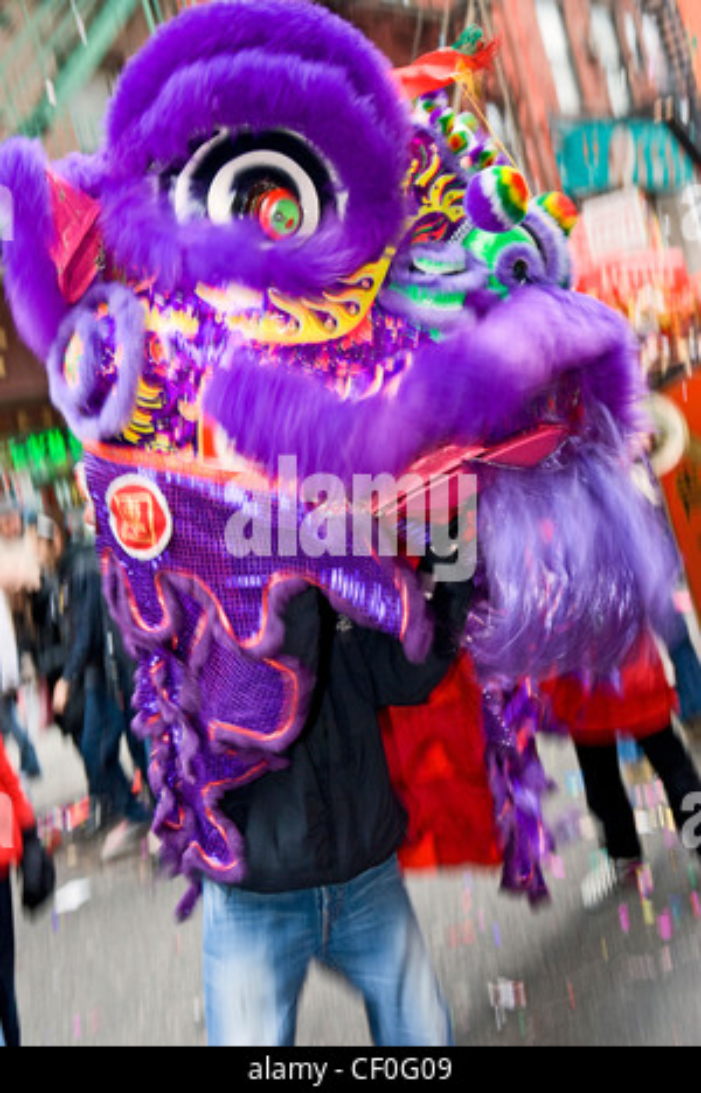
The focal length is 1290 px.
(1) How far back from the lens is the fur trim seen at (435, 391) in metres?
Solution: 2.24 m.
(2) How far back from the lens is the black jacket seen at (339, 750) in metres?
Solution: 2.60 m.
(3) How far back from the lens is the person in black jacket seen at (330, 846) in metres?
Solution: 2.54 m.
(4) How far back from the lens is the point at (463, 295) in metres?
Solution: 2.44 m.
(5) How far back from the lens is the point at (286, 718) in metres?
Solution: 2.46 m.
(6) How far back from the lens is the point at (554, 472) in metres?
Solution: 2.58 m.
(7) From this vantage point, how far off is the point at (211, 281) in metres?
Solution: Its depth is about 2.25 m.
